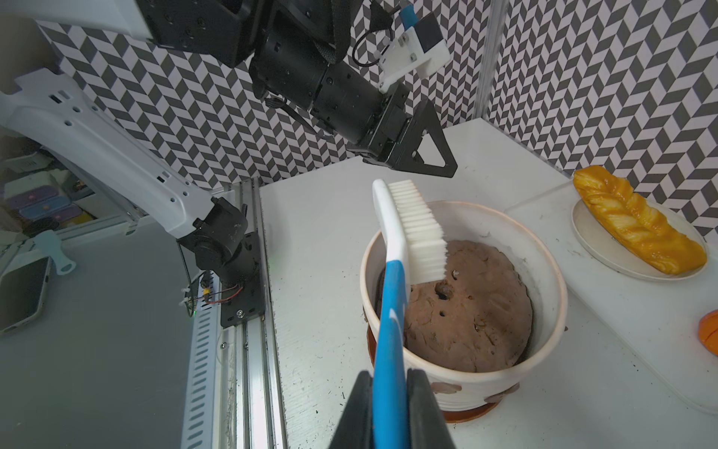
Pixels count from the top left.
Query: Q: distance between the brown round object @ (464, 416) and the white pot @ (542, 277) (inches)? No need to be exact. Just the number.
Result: 7
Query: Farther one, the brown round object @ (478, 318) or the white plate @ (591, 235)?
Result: white plate
